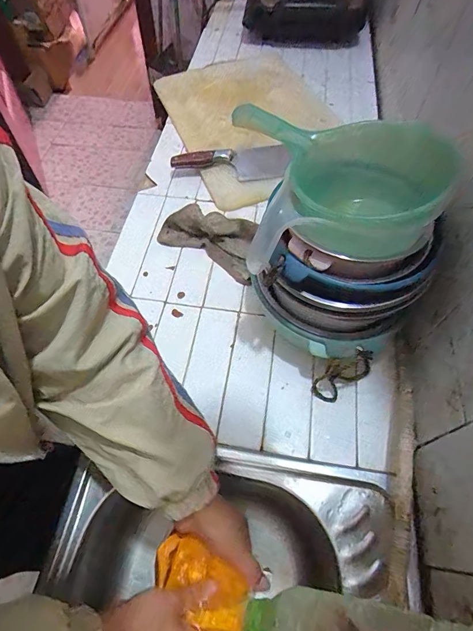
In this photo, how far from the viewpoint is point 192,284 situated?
0.618 meters

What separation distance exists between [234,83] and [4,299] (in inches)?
31.35

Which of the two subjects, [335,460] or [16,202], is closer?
[16,202]

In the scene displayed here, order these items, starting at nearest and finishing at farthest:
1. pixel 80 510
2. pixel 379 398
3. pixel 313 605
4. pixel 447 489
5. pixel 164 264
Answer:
pixel 313 605
pixel 447 489
pixel 80 510
pixel 379 398
pixel 164 264

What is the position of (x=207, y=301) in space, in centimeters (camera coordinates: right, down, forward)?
(-4.8, -2.3, 60.3)

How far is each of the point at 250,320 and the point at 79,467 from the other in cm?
30.7

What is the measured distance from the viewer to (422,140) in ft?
1.449

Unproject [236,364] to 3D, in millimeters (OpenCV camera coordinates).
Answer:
(0, 73, 551)

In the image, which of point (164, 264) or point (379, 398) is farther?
point (164, 264)

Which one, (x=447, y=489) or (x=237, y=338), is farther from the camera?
(x=237, y=338)

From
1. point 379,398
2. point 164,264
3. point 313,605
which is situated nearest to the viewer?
point 313,605

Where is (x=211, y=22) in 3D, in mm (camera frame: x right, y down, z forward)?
(-76, -860, 1087)

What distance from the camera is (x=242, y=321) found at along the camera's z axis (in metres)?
0.582

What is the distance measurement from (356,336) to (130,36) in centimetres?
267.6

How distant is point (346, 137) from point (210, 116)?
460mm

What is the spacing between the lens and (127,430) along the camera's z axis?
34.2 cm

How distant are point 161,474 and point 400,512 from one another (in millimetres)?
297

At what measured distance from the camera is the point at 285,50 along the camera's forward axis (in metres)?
0.972

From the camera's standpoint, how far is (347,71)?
887 millimetres

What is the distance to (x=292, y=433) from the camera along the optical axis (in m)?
0.495

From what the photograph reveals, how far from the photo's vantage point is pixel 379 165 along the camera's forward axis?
48.6 cm

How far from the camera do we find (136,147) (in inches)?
73.20

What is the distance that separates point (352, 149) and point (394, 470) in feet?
1.358
